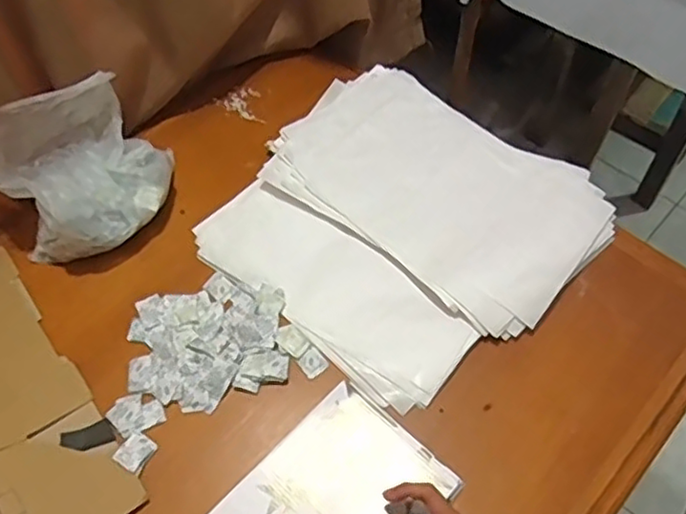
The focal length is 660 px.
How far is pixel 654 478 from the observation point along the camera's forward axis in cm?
146.5

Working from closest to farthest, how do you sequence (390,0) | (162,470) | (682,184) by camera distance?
(162,470) → (390,0) → (682,184)

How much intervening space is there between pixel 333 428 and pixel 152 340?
0.28m

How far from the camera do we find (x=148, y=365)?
30.07 inches

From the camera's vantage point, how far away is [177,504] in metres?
0.68

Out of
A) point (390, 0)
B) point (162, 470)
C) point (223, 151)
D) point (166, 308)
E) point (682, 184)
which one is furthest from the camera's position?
point (682, 184)

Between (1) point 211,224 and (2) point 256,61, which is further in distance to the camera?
(2) point 256,61

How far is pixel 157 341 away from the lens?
77.5 cm

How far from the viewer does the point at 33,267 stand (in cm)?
84.5

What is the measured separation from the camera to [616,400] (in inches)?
29.18

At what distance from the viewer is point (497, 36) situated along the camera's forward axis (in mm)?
2007

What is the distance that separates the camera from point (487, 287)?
2.567 feet

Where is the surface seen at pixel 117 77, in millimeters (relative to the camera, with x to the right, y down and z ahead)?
(-296, -236, 869)

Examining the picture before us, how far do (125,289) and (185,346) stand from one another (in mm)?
127

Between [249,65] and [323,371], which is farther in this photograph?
[249,65]

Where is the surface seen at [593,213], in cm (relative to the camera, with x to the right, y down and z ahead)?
(32.0, -5.5, 84.1)

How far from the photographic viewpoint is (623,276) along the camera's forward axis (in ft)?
2.66

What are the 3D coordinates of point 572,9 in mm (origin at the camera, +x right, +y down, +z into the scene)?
(375, -405, 1077)

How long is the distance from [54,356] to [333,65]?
57.6 centimetres

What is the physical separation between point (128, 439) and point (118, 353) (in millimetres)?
112

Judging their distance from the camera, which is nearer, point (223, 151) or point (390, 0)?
point (223, 151)

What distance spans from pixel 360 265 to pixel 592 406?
313 mm

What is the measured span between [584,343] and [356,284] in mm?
276
